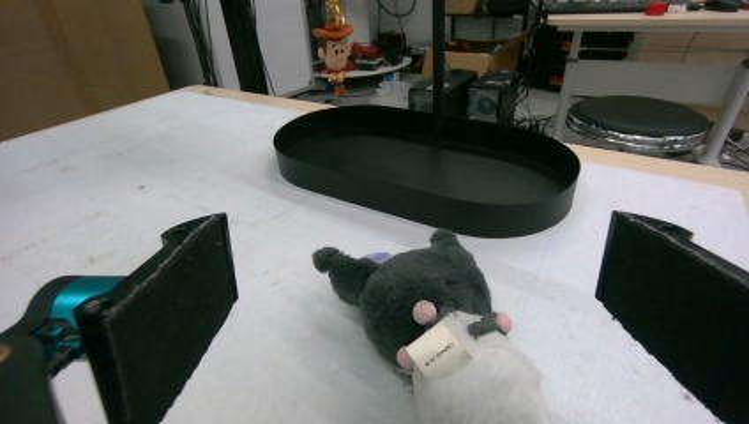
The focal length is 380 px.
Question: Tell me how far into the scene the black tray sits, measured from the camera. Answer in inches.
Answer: 13.6 inches.

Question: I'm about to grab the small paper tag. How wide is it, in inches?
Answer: 0.7 inches.

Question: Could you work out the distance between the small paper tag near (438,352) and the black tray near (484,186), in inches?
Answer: 9.3 inches.

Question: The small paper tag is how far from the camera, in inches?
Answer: 5.3 inches.

